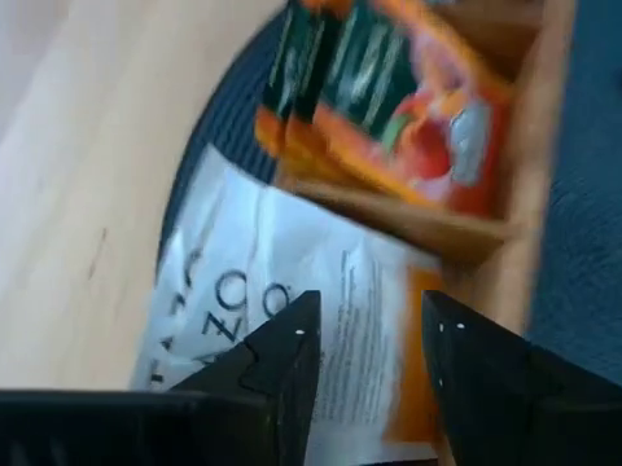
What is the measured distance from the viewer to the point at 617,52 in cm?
18.6

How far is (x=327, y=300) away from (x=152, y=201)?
11.1 cm

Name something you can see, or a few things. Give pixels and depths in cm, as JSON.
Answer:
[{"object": "white sachet", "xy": [279, 285], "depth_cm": 10.6}]

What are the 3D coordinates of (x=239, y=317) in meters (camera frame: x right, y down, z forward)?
(-0.017, 0.020, 0.100)

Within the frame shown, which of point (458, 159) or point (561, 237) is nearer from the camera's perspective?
point (458, 159)

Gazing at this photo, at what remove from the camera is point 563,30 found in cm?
13.7

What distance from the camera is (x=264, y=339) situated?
2.96 inches

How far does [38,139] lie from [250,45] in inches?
4.40

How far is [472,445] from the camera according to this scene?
7.2 cm

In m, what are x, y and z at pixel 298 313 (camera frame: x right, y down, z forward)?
(-0.003, 0.017, 0.089)

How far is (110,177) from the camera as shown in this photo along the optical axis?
19.3 centimetres

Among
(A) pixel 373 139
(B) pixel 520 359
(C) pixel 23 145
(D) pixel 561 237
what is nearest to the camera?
(B) pixel 520 359

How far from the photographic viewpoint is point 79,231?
18.6 cm

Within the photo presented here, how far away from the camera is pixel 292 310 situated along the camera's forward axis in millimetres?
91

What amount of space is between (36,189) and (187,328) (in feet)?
0.476

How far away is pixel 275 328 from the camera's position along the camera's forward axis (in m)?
0.081

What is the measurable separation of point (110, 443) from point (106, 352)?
0.150 meters

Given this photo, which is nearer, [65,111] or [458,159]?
[458,159]
